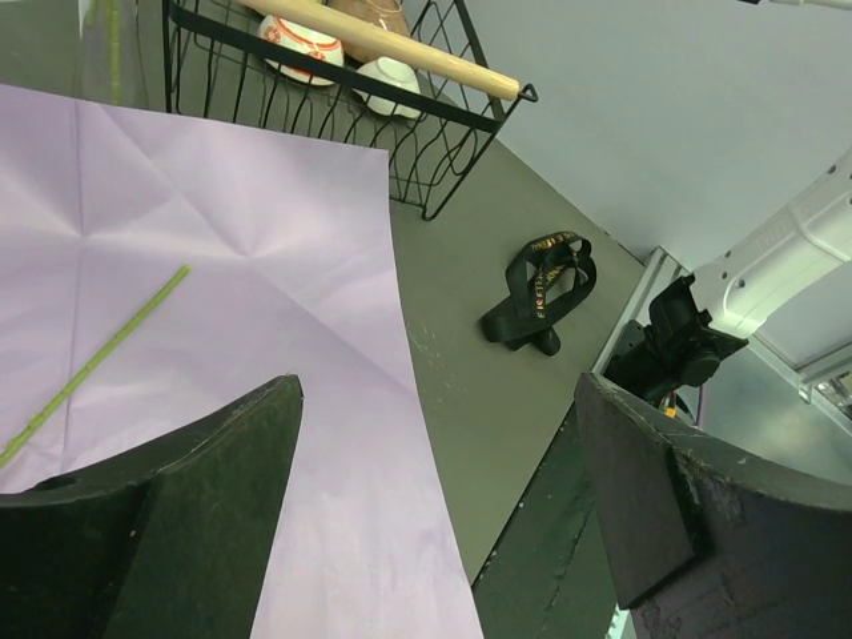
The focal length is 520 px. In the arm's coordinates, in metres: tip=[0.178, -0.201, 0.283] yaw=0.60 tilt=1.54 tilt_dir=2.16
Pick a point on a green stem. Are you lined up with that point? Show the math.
Green stem: pixel (36, 422)
Where the gripper would land if lowered straight down: (272, 579)
Offset right in the image ~ -0.168 m
Offset up in the image ~ 0.075 m
Image right, in the arm's axes = (cos(yaw), sin(yaw)) = (cos(0.60), sin(0.60)) = (0.825, 0.565)
Image up, in the arm's axes = (-sin(yaw), cos(yaw)) = (-0.565, 0.825)
Move = offset right * image right + offset up * image up = -0.168 * (0.825, 0.565) + 0.075 * (-0.565, 0.825) = (-0.181, -0.033) m
Target = tip + move = (0.178, -0.201) + (-0.181, -0.033) = (-0.003, -0.234) m
Length of the move = sqrt((-0.181)**2 + (-0.033)**2) = 0.184 m
Lined up (within 0.02 m)? 0.184 >= 0.02, so no
